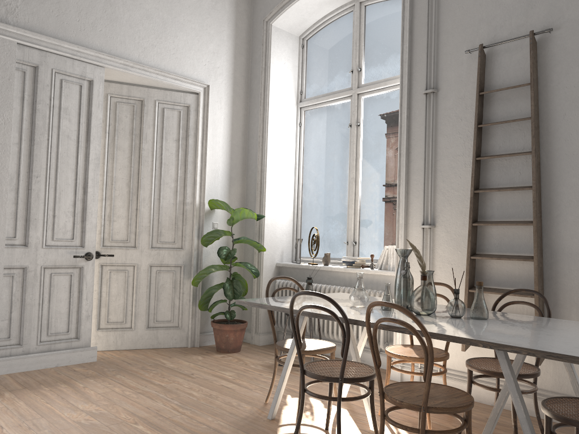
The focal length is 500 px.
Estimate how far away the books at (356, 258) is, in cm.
523.4
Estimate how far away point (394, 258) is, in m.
4.862
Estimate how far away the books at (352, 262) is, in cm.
524.2
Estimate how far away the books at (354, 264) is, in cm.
524.3
